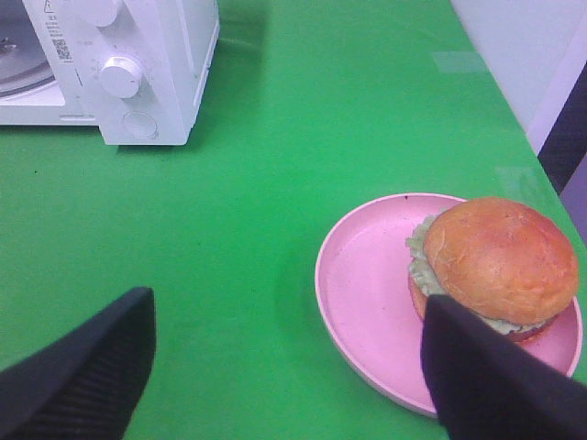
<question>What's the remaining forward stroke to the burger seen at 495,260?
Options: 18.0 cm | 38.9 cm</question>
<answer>18.0 cm</answer>
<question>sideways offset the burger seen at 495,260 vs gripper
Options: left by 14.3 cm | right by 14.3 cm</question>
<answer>right by 14.3 cm</answer>
